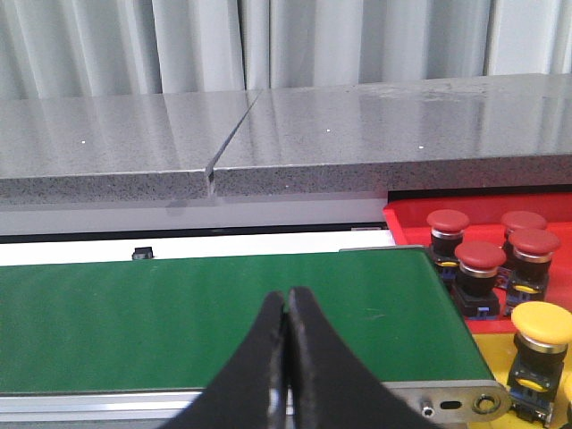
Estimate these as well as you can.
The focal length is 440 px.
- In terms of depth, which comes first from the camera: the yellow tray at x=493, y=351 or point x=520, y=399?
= point x=520, y=399
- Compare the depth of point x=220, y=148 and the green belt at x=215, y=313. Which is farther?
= point x=220, y=148
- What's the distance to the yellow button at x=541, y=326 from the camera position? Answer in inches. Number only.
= 10.9
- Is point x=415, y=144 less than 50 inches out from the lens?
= yes
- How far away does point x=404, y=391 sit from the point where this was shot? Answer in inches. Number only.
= 9.7
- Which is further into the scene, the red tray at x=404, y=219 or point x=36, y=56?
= point x=36, y=56
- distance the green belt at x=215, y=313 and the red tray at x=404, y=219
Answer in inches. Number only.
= 12.7
